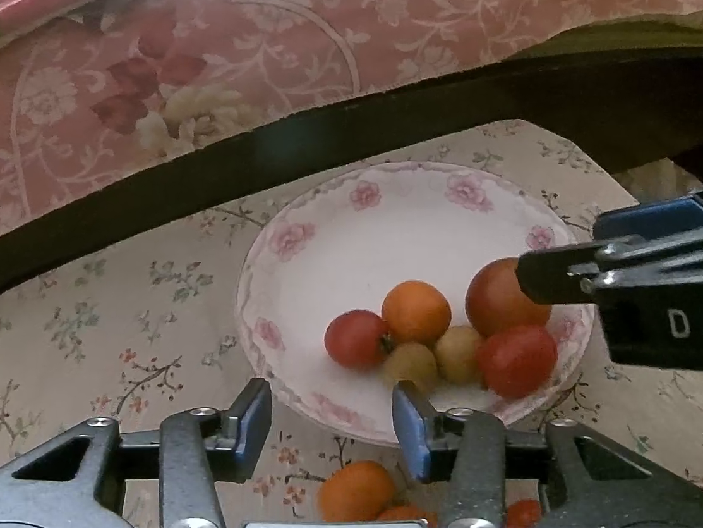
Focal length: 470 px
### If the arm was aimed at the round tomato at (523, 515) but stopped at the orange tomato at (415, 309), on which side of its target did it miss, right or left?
Left.

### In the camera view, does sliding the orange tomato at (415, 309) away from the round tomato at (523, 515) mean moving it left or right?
Left.

